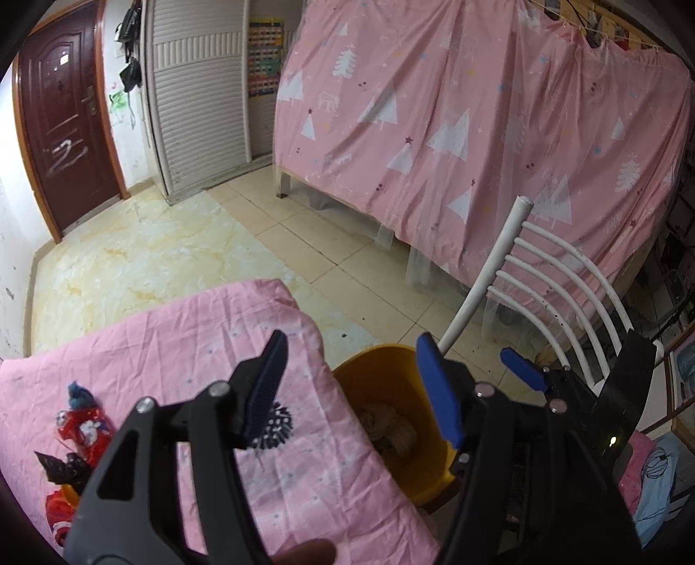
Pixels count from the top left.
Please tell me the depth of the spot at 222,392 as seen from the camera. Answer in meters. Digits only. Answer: 0.07
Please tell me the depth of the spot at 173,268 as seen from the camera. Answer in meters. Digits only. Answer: 1.26
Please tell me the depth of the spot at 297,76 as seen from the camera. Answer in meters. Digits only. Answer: 1.19
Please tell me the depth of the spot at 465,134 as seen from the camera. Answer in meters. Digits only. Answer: 0.89
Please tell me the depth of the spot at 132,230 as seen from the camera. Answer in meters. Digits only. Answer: 1.42
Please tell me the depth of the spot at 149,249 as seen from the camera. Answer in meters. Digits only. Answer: 1.33
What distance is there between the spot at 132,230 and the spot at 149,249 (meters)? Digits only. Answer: 0.34
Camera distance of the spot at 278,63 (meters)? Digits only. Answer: 1.62
